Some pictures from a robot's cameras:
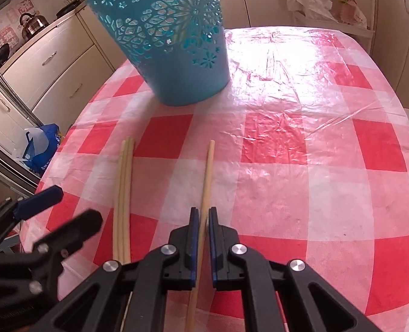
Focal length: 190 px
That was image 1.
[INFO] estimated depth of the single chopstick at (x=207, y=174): 15.0 centimetres
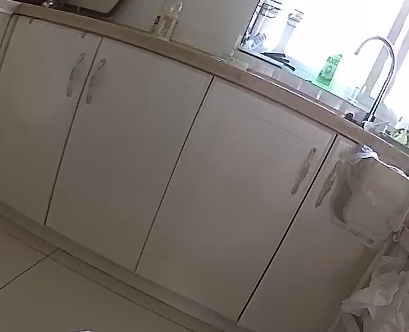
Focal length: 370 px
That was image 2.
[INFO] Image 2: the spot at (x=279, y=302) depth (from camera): 108.6 centimetres
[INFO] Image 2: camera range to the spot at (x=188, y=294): 115.8 centimetres
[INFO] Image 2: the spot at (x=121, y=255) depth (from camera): 118.6 centimetres
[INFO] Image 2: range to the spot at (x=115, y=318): 103.6 centimetres
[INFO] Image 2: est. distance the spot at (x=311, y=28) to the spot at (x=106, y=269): 128.6 centimetres
